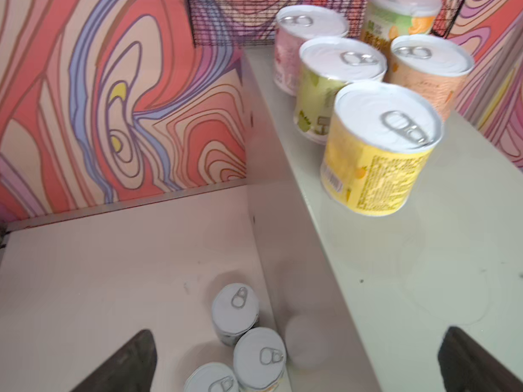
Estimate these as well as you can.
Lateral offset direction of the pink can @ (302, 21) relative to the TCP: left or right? right
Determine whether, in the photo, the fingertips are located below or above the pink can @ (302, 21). below
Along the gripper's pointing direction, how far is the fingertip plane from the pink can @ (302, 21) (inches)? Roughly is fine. around 11 in
